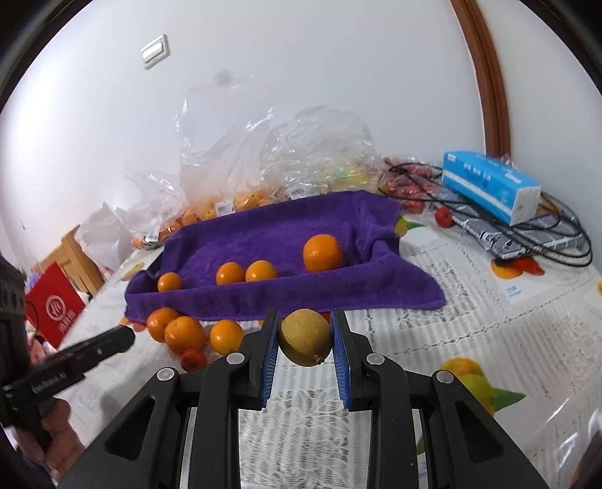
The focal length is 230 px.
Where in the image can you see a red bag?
(52, 305)

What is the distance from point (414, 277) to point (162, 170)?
2.187 feet

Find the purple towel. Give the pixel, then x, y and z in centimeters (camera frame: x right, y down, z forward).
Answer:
[271, 233], at (-5.4, -3.5, 36.2)

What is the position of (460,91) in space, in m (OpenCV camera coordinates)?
(0.375, -0.398, 0.357)

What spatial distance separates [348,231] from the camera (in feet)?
0.98

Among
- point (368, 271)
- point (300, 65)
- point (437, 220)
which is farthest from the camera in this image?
point (300, 65)

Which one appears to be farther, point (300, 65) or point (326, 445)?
point (300, 65)

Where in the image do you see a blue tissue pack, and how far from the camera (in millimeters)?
(493, 186), 222 millimeters

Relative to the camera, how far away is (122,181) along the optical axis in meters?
0.55

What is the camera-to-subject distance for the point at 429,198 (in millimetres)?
304

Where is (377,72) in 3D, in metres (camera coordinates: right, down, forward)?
(0.159, -0.408, 0.375)

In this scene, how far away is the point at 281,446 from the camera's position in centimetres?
11.1

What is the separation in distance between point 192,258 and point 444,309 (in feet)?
1.19

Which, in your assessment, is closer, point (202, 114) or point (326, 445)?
point (326, 445)

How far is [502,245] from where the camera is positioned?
183 millimetres

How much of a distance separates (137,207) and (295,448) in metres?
0.54

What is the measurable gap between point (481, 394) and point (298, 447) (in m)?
0.13

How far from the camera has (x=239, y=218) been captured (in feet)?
1.28

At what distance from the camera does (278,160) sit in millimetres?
366

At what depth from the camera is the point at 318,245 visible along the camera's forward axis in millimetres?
229

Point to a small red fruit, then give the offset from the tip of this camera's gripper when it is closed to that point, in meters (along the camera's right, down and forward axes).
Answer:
(193,359), offset (-0.096, 0.051, 0.037)
